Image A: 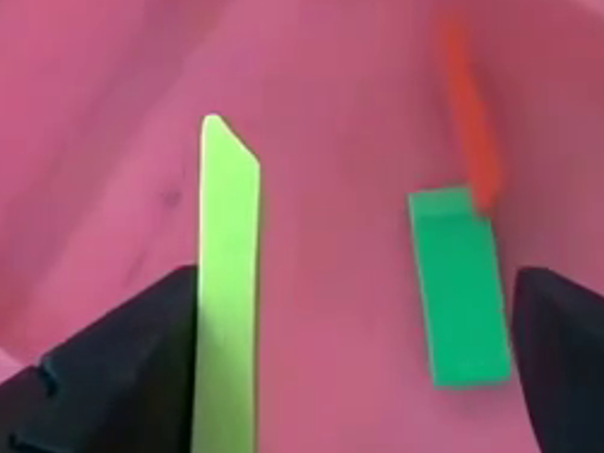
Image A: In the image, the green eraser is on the right.
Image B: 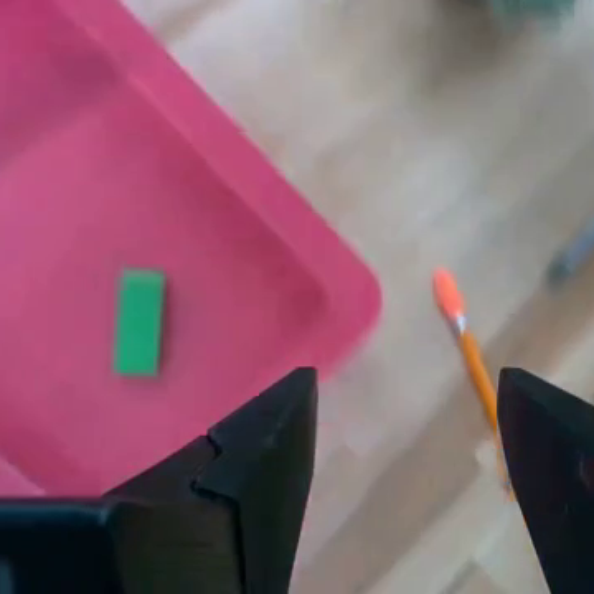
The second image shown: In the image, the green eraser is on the left.
